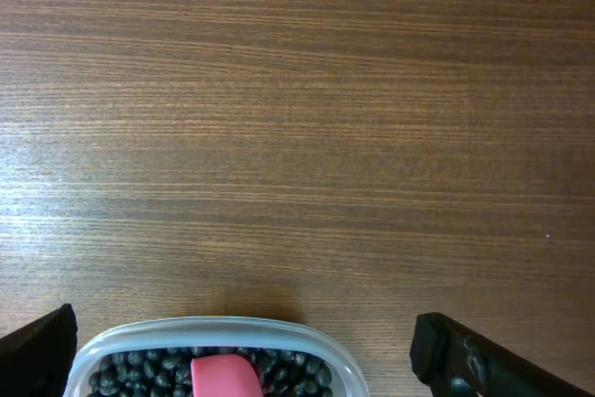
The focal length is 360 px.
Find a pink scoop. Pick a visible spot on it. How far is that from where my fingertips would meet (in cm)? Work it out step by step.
Where the fingertips would meet: at (248, 329), depth ≈ 9.5 cm
Pink scoop: at (225, 378), depth ≈ 18.8 cm
Ahead = object depth − fingertip depth = 18.8 − 9.5 = 9.3 cm
Right of the fingertips ≈ -1.3 cm
Down from the fingertips ≈ 6.1 cm
Distance = √(ahead² + right² + down²) = √(9.3² + (-1.3)² + 6.1²) = 11.2 cm
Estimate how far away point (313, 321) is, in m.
0.247
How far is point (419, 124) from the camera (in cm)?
24.6
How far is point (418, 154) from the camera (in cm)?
24.5
